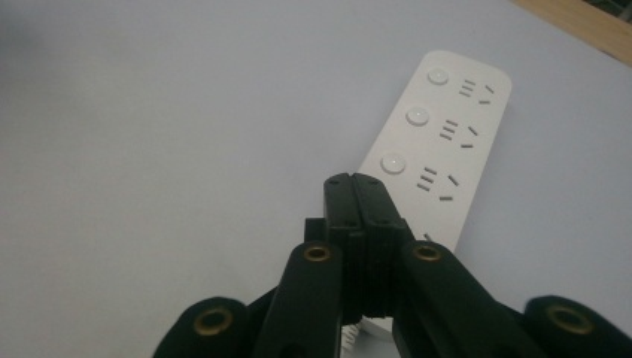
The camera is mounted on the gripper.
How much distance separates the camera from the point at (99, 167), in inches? 9.1in
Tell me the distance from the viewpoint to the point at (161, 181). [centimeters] 22.5cm
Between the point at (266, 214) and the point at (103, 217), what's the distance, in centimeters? 10.7cm
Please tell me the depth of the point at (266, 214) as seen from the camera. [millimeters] 214mm
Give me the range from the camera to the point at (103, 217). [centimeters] 21.2cm
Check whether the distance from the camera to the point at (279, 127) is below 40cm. Yes
